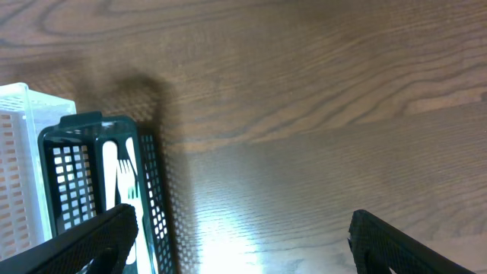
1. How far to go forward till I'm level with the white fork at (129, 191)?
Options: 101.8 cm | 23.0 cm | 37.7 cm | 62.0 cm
23.0 cm
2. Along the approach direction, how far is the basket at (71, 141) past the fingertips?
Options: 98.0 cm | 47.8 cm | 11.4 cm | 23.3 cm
23.3 cm
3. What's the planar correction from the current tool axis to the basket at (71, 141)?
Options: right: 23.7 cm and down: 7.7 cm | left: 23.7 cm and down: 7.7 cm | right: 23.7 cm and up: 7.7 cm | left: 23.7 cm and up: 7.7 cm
left: 23.7 cm and down: 7.7 cm
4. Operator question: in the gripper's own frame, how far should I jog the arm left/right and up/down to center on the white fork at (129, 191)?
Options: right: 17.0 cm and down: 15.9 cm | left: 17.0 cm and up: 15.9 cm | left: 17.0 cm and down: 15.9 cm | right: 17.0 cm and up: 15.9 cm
left: 17.0 cm and down: 15.9 cm
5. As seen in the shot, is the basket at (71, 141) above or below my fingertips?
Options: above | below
above
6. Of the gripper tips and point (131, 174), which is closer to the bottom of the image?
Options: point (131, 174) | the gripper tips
the gripper tips
